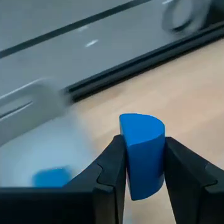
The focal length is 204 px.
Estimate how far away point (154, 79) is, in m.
0.317
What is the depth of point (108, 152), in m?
0.084
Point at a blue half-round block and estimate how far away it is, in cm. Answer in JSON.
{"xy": [142, 152], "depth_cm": 9.1}
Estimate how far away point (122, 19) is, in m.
1.554
